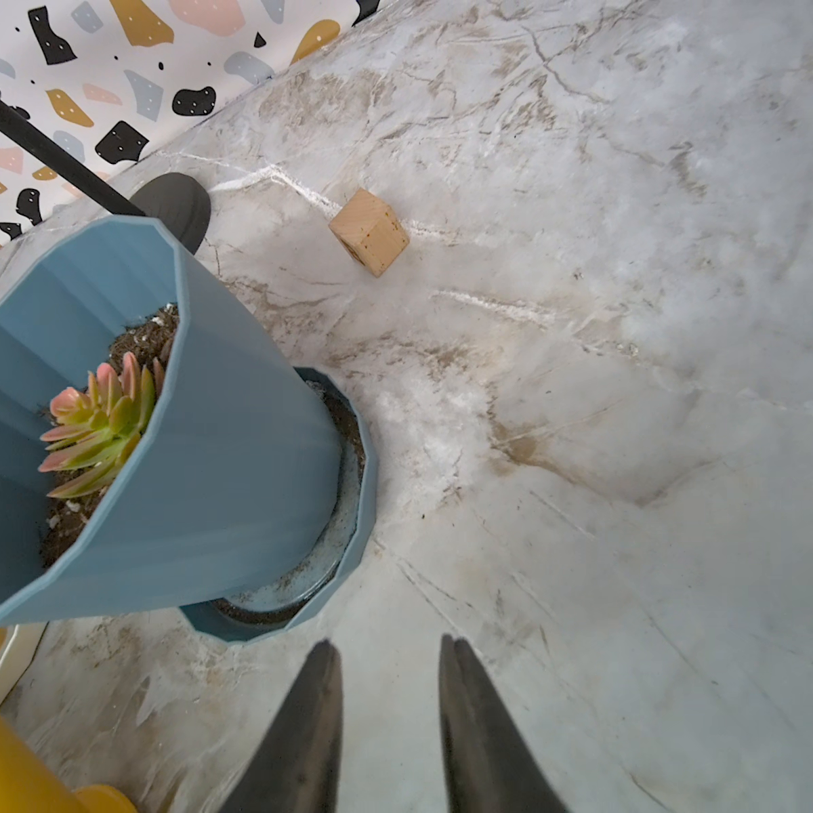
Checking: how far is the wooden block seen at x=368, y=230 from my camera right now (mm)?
In this image, the depth of the wooden block seen at x=368, y=230 is roughly 254 millimeters.
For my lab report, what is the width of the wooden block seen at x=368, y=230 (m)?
The real width of the wooden block seen at x=368, y=230 is roughly 0.040 meters.
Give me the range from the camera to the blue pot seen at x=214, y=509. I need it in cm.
The blue pot seen at x=214, y=509 has a depth from the camera of 14.8 centimeters.
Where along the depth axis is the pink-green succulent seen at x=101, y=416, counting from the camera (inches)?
The pink-green succulent seen at x=101, y=416 appears at a camera distance of 6.8 inches.
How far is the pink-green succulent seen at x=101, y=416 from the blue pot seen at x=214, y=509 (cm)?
A string stretched from the pink-green succulent seen at x=101, y=416 to the blue pot seen at x=214, y=509 would measure 6.4 centimeters.
